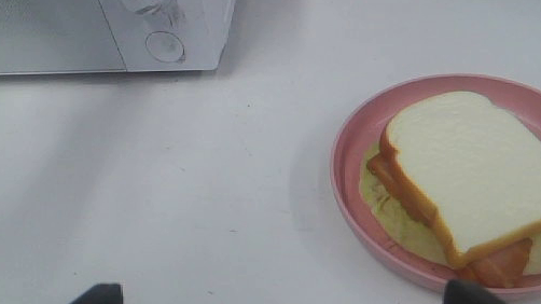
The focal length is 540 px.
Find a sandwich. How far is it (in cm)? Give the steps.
Position in the image: (461, 184)
Edge pixels: (418, 253), (531, 132)
Size in pixels = sqrt((531 - 418)^2 + (253 - 132)^2) = 166 px
Physical size: about 12.3 cm
Distance from the camera = focal length * physical size / size in pixels = 540 * 12.3 / 166 = 40.0 cm
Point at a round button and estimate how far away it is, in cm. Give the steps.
Position in the image: (165, 45)
Edge pixels: (147, 46), (183, 46)
Size in pixels = 183 - 147 = 36 px
Physical size: about 3.5 cm
Distance from the camera = focal length * physical size / size in pixels = 540 * 3.5 / 36 = 52.5 cm
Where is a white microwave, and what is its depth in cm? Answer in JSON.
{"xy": [26, 8], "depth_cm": 48.7}
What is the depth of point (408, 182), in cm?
37.9
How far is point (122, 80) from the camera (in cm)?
55.7
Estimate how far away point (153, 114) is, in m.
0.520
